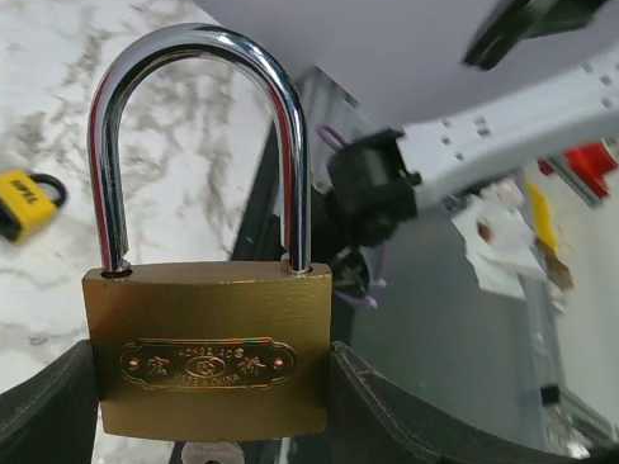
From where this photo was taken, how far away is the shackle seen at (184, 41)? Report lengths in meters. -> 0.113 m
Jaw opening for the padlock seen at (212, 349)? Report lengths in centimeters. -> 5.5 cm
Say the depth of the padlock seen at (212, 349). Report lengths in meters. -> 0.133 m
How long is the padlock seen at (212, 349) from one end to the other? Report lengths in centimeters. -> 10.8 cm
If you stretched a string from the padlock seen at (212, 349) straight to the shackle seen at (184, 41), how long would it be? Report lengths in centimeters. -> 7.5 cm
